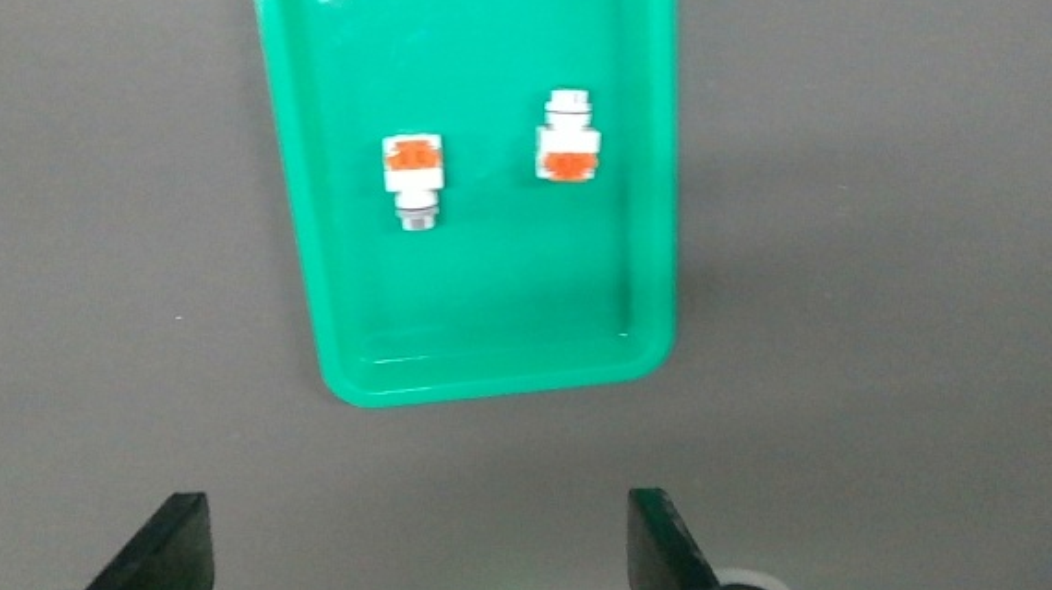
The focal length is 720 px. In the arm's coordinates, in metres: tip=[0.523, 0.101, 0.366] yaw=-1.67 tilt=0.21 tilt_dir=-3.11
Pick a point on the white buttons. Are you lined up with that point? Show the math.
White buttons: at (408, 179)
Spot straight below the gripper: (436, 207)
Offset right in the image ~ -0.018 m
Offset up in the image ~ 0.022 m
Image right, in the arm's axes = (cos(yaw), sin(yaw)) = (cos(-1.67), sin(-1.67)) = (-0.099, -0.995)
Image up, in the arm's axes = (-sin(yaw), cos(yaw)) = (0.995, -0.099)
Move = offset right * image right + offset up * image up = -0.018 * (-0.099, -0.995) + 0.022 * (0.995, -0.099) = (0.024, 0.016) m
Target = tip + move = (0.523, 0.101) + (0.024, 0.016) = (0.547, 0.117) m
Distance to move = sqrt(0.024**2 + 0.016**2) = 0.029 m
Lined up (within 0.02 m)? 0.029 >= 0.02, so no
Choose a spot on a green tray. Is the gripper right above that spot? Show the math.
Green tray: at (480, 314)
Spot straight below the gripper: (436, 207)
Offset right in the image ~ 0.031 m
Offset up in the image ~ -0.089 m
Image right, in the arm's axes = (cos(yaw), sin(yaw)) = (cos(-1.67), sin(-1.67)) = (-0.099, -0.995)
Image up, in the arm's axes = (-sin(yaw), cos(yaw)) = (0.995, -0.099)
Move = offset right * image right + offset up * image up = 0.031 * (-0.099, -0.995) + (-0.089) * (0.995, -0.099) = (-0.092, -0.022) m
Target = tip + move = (0.523, 0.101) + (-0.092, -0.022) = (0.431, 0.079) m
Distance to move = sqrt((-0.092)**2 + (-0.022)**2) = 0.095 m
Lined up (within 0.02 m)? 0.095 >= 0.02, so no
